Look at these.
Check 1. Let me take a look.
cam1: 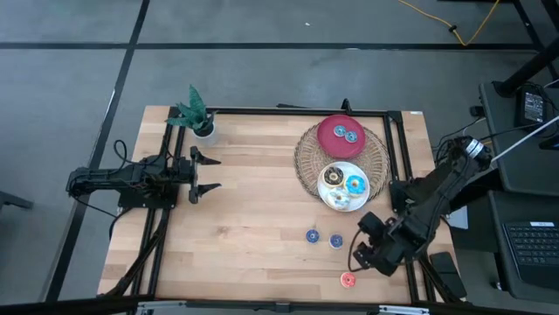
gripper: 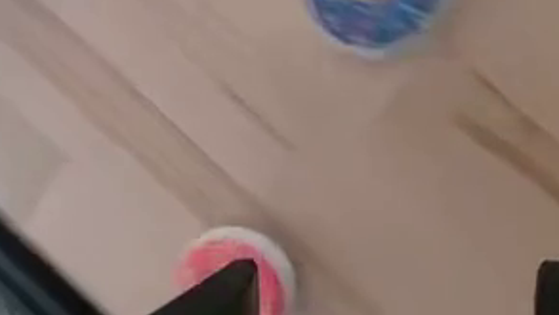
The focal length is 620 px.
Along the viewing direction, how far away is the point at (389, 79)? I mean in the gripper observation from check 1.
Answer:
8.7 inches
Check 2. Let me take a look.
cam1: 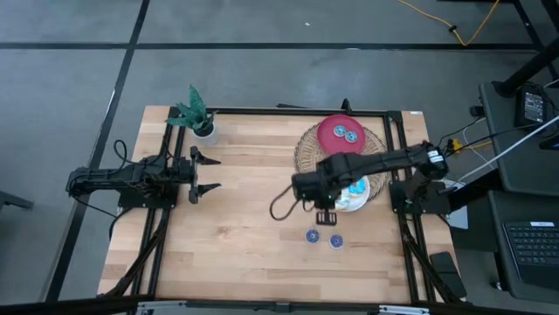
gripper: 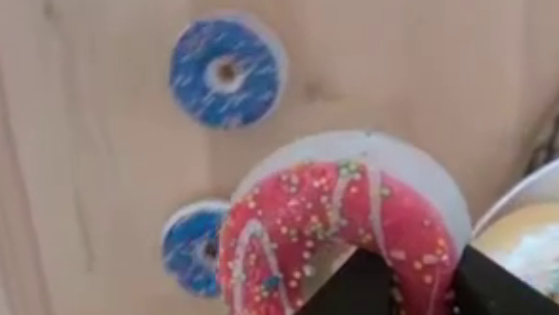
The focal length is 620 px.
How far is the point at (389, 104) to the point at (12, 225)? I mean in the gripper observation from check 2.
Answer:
7.6 inches
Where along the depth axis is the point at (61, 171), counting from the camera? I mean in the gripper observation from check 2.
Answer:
12.0 inches
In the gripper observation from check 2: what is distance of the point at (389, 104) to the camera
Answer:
10.7 inches
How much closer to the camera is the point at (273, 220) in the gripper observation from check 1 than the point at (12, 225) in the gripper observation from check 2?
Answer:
2.9 inches
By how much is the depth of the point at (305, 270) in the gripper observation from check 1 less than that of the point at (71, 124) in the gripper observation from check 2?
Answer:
2.1 inches
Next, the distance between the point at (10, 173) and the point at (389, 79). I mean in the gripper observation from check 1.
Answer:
6.8 inches
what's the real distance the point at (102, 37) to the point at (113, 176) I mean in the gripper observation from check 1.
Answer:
2.2 inches
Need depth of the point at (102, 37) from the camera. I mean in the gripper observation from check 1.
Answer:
10.1 inches
